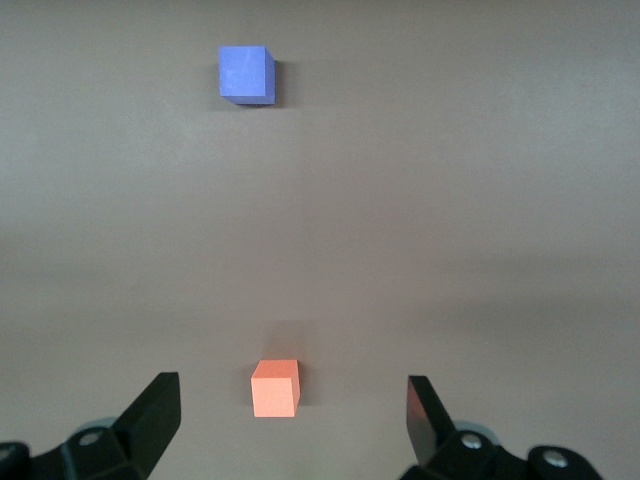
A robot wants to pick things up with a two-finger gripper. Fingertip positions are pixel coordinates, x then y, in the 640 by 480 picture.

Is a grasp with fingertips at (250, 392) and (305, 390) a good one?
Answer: Yes

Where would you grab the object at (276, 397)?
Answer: [[251, 369], [304, 395]]

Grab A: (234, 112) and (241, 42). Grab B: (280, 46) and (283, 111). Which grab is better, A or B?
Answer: A

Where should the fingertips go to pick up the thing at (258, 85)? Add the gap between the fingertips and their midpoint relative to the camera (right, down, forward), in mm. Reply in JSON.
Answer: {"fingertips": [[239, 110], [259, 44]], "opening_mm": 88, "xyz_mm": [-98, -219, 516]}

